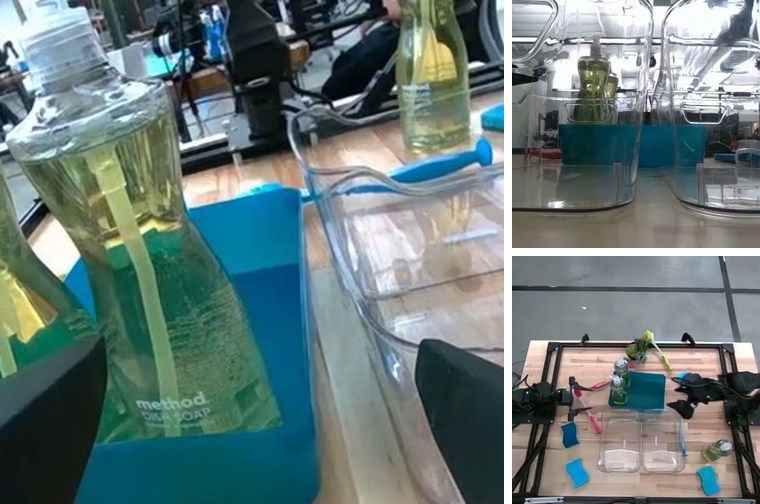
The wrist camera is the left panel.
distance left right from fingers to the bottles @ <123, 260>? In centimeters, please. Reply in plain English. The left/right gap between the gripper fingers and the bottles @ <123, 260> measures 5.1 cm left.
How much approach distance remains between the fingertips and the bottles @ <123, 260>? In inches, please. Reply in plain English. The approach-axis offset between the TCP and the bottles @ <123, 260> is 3.5 in.
